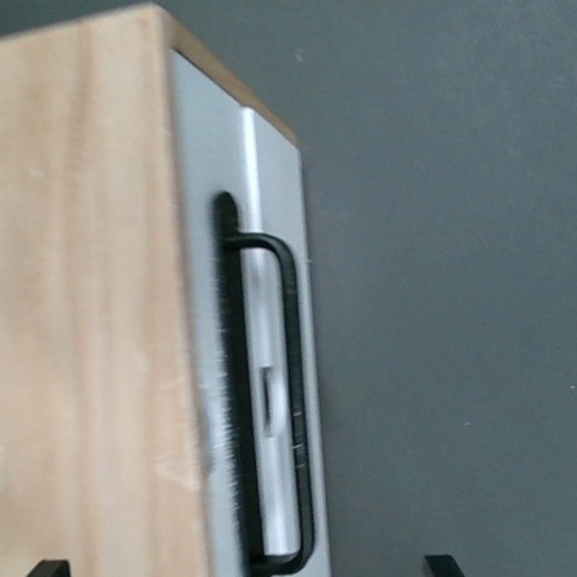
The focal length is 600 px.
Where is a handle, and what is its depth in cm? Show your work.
Position in the image: (262, 565)
Endpoints: (254, 232), (278, 574)
Apparent span = √((278 - 254)² + (574 - 232)²) = 343 px
True span ≈ 17.1 cm
Depth = focal length × true span / apparent span = 600 × 17.1 / 343 = 29.9 cm
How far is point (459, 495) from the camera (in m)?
0.428
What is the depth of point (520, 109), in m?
0.388
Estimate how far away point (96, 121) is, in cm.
24.1
